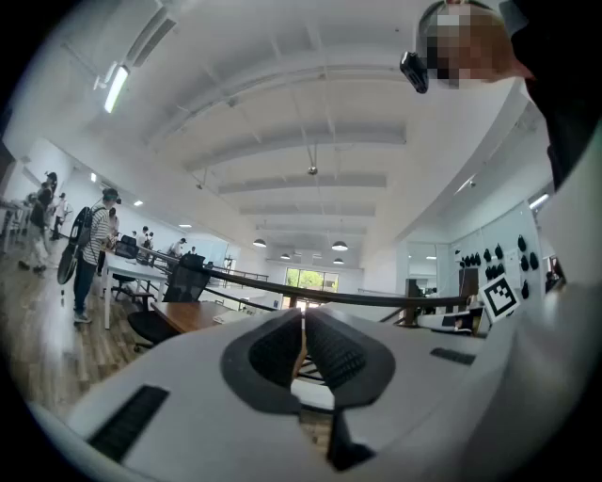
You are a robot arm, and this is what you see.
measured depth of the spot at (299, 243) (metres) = 6.36
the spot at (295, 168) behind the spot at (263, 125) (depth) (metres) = 1.13
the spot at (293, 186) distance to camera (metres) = 3.81
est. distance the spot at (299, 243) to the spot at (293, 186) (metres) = 3.03
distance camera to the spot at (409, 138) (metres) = 2.01
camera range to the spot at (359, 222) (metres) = 5.08
